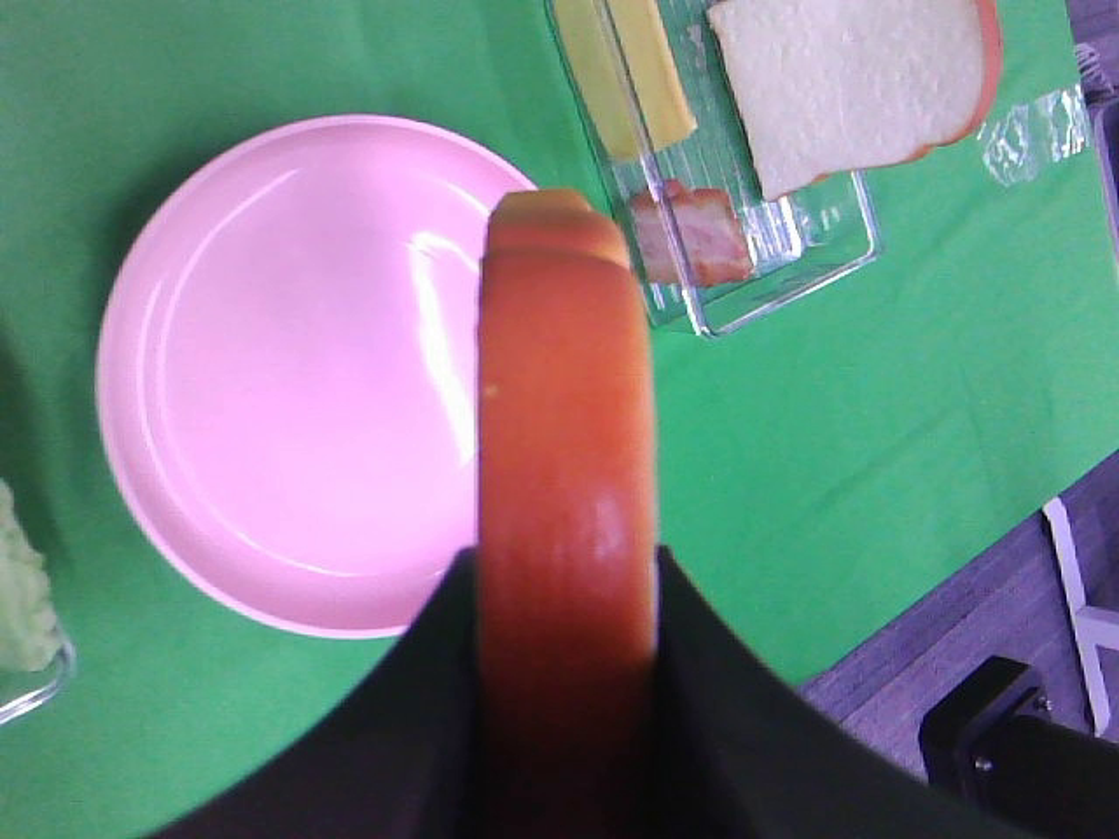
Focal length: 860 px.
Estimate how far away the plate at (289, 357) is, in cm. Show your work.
Actual size ≈ 19.0 cm
Edge pixels: (258, 619), (338, 118)
Size in the image = sqrt((338 - 258)^2 + (619 - 118)^2) = 507 px
Distance = focal length * actual size / size in the image = 860 * 19.0 / 507 = 32.2 cm
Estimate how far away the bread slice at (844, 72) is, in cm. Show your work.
Actual size ≈ 13.4 cm
Edge pixels: (736, 103), (998, 29)
Size in the image = sqrt((998 - 736)^2 + (103 - 29)^2) = 272 px
Distance = focal length * actual size / size in the image = 860 * 13.4 / 272 = 42.4 cm
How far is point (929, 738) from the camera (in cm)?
52.9
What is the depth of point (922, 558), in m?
0.559
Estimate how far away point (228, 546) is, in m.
0.325
